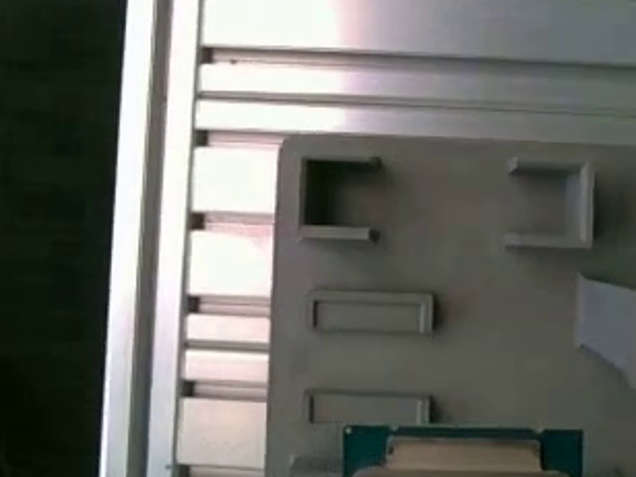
Depth-wise, how much farther is the point at [36, 292] than the point at [492, 13] (mm)? Roughly is fine. Reply in plain English.
Answer:
by 935 mm
Locate a grey fixture plate and estimate the distance from the camera (mm).
Answer:
[478, 292], 377 mm
